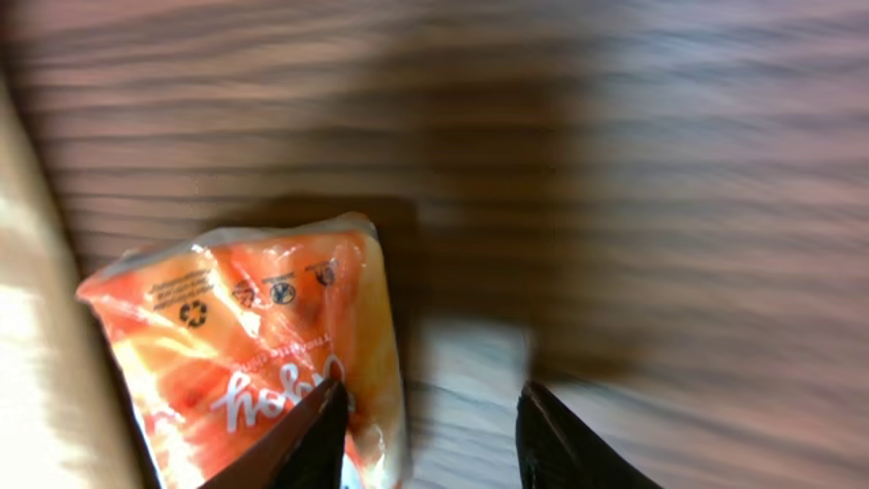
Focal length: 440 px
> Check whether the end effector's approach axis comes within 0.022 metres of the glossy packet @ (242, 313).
No
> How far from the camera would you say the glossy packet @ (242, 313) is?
0.090 metres
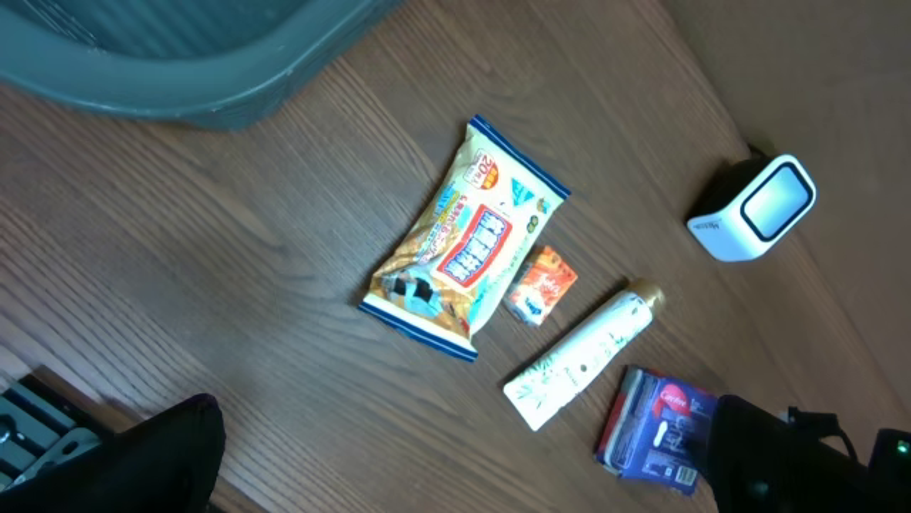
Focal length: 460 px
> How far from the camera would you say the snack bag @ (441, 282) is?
0.463 metres
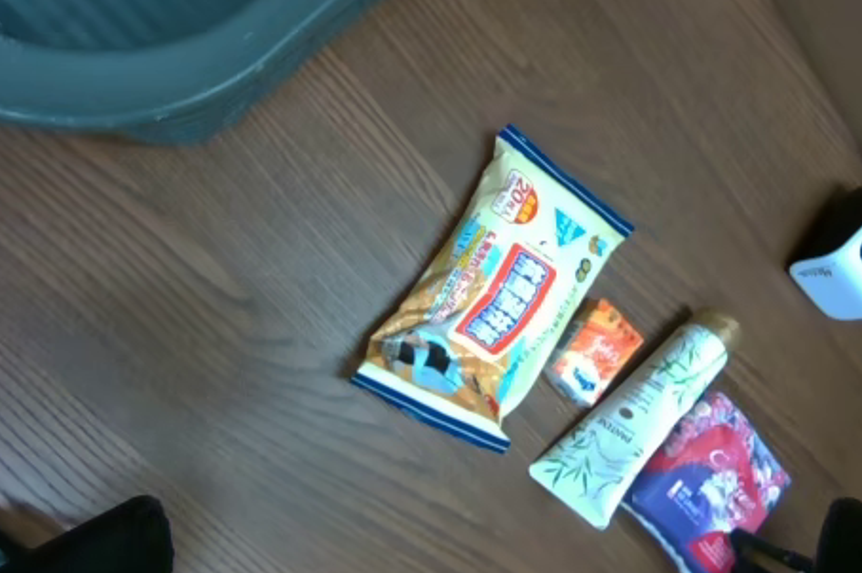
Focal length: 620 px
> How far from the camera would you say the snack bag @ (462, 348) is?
0.463 metres
